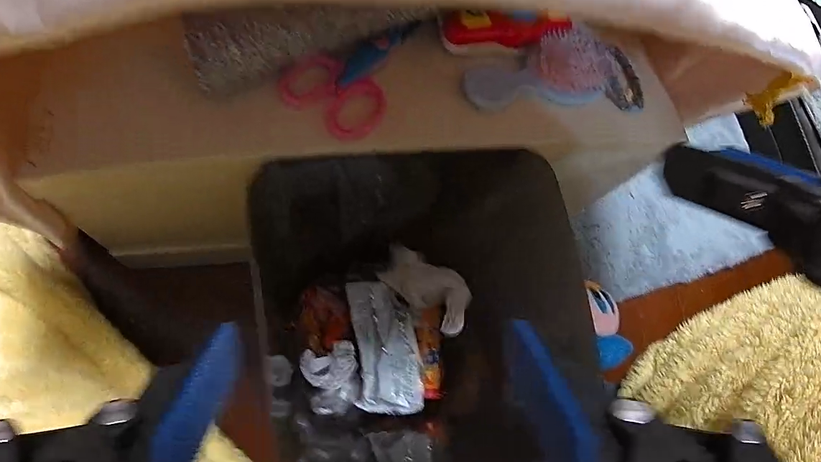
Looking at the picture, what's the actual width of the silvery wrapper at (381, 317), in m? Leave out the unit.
0.054
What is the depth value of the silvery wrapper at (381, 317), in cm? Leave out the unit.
39.9
